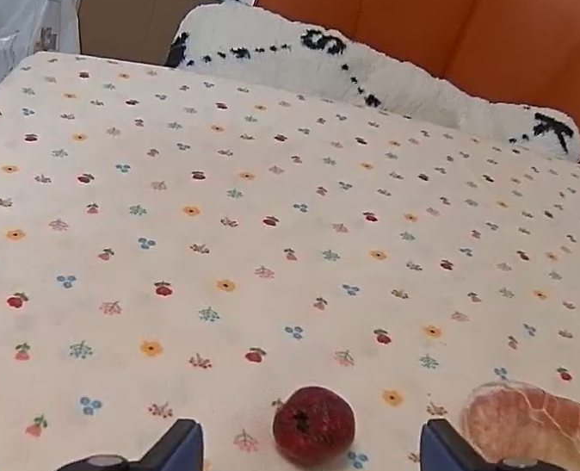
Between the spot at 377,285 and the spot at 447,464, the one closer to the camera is the spot at 447,464.
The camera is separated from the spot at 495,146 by 18.0 in.
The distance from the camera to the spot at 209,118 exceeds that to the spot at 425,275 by 2.8 in.
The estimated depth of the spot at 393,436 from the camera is 8.4 in.
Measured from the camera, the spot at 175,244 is 10.5 in away.
